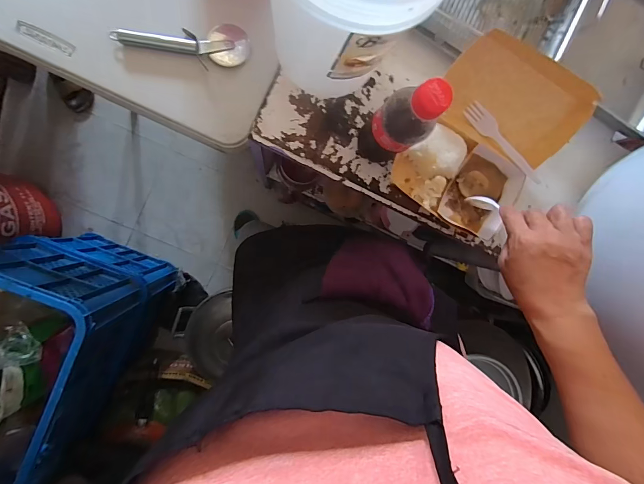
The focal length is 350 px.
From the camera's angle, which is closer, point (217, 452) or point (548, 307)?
point (217, 452)

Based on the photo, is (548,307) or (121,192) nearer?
(548,307)

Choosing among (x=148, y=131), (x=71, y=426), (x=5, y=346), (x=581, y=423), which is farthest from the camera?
(x=148, y=131)

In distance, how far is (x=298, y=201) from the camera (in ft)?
3.845

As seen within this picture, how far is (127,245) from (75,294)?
0.561 m

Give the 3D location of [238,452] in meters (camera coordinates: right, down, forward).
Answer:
(-0.050, 0.126, 0.208)

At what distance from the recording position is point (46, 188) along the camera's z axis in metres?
1.221

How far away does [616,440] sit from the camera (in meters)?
0.309

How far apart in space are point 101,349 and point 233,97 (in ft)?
2.093

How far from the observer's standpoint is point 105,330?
0.766m

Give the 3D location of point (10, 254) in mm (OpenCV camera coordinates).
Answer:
(-714, 28, 796)

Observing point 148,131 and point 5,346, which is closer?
point 5,346

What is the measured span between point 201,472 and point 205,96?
477 millimetres

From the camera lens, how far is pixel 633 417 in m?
0.310

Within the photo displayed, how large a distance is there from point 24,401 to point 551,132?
43.65 inches

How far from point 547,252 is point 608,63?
0.423 meters

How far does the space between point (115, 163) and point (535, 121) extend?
1254mm

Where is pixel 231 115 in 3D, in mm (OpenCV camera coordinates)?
(-135, -189, 522)

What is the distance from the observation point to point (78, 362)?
0.689m

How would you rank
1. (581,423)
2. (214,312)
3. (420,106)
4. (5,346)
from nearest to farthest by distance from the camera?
(420,106), (581,423), (5,346), (214,312)

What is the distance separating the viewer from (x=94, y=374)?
2.637 ft

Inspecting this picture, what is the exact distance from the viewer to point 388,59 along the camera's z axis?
477 mm

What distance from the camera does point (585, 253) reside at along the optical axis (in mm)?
348
